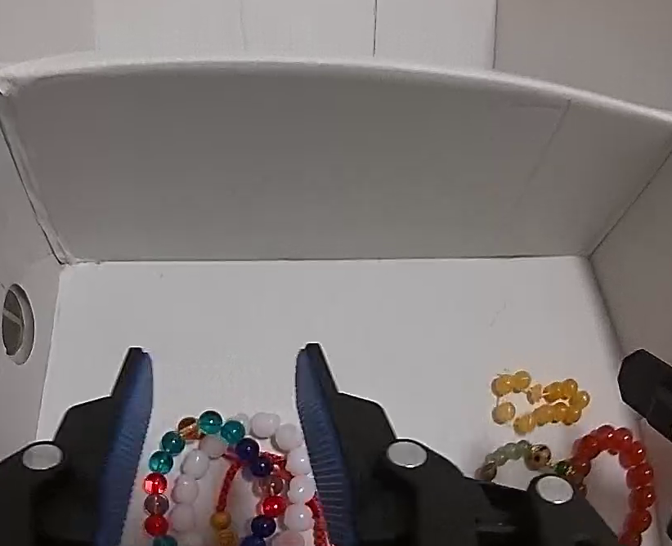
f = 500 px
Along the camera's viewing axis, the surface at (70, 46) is 24.8 centimetres out.
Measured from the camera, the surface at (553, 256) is 30.4 centimetres away.
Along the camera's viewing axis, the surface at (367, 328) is 25.2 centimetres out.
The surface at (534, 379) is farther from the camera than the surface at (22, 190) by 7.9 centimetres.
